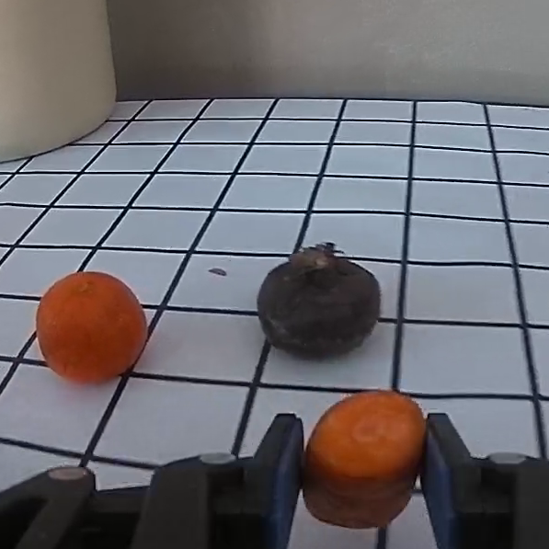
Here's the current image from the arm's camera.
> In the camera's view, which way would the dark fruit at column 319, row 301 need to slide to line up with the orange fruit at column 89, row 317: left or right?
left
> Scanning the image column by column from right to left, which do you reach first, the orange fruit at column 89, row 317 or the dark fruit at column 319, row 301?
the dark fruit
